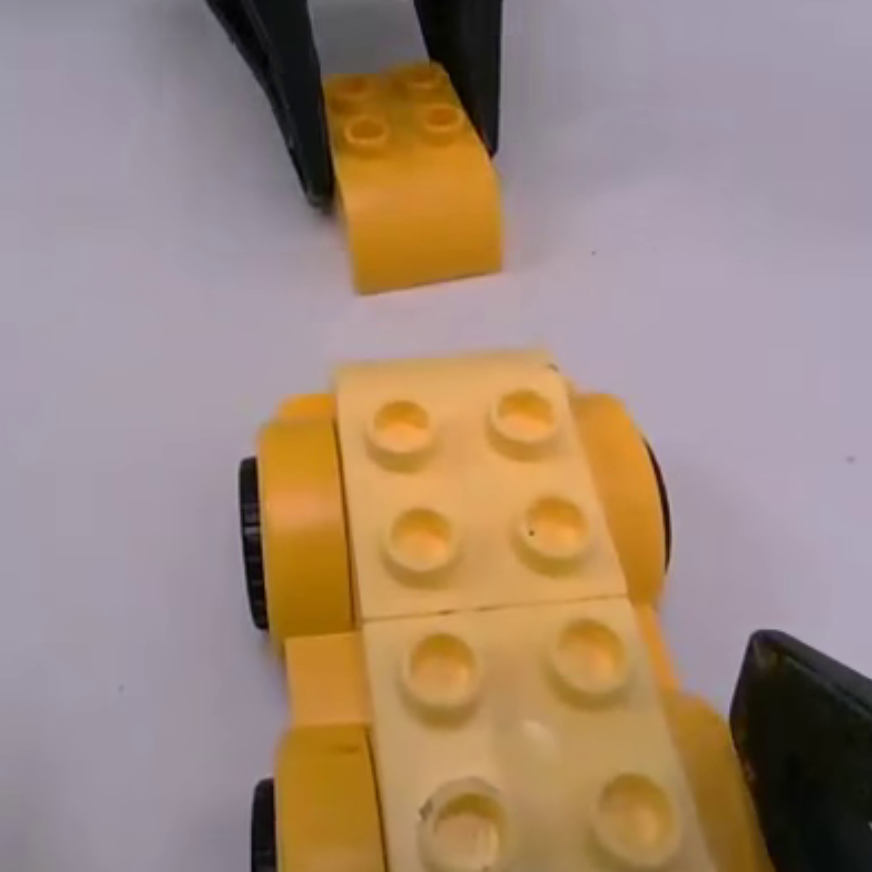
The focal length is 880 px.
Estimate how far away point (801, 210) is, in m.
0.20
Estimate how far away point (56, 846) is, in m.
0.12
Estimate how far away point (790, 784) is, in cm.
8.4
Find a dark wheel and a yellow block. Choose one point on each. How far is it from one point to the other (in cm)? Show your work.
Dark wheel: pixel (252, 557), depth ≈ 12.2 cm
Yellow block: pixel (417, 179), depth ≈ 17.9 cm
Offset across the image ≈ 7.2 cm
Depth offset = 17.9 − 12.2 = 5.7 cm
Distance = √(offset across the image² + depth offset²) = √(7.2² + 5.7²) = 9.2 cm
